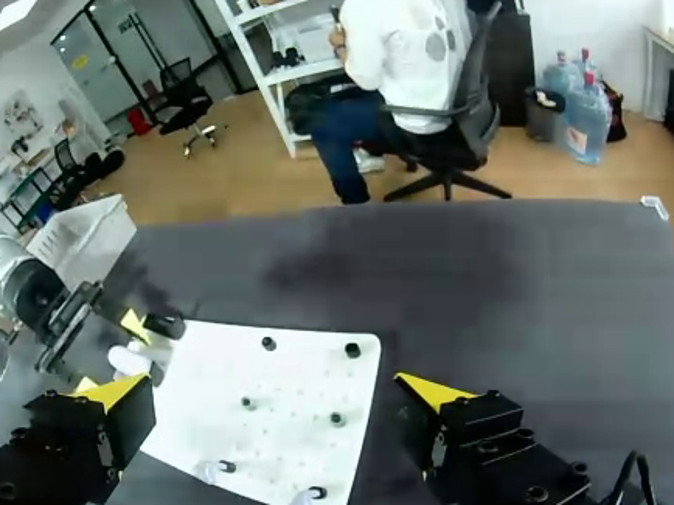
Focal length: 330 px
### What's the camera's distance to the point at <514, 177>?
1.452 m.

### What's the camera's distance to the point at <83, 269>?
0.424 m.

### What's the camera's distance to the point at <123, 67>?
3.312 m.

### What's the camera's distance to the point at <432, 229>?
0.354 m.

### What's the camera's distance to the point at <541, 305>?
0.258 m.

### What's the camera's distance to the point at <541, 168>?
1.446 m.

